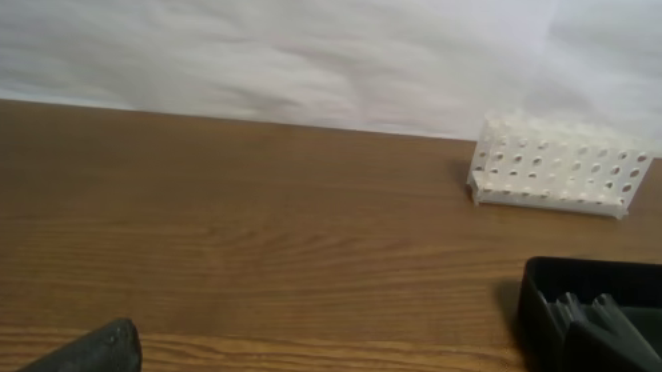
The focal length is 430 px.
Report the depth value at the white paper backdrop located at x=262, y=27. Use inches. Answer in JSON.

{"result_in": 22.2}

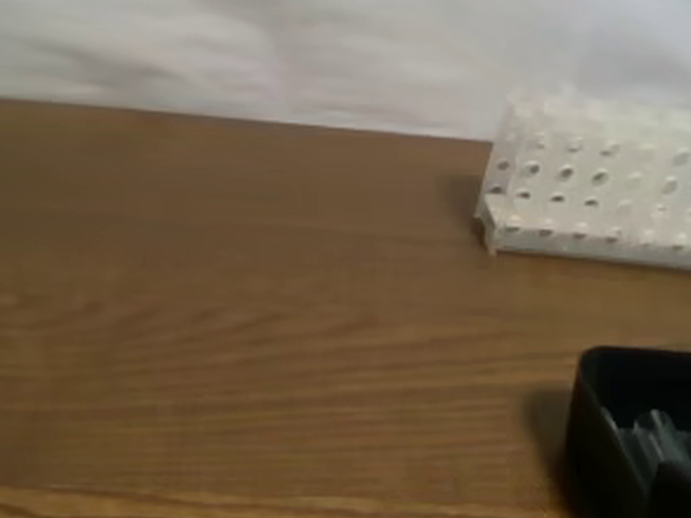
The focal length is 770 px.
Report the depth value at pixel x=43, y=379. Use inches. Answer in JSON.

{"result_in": 13.4}

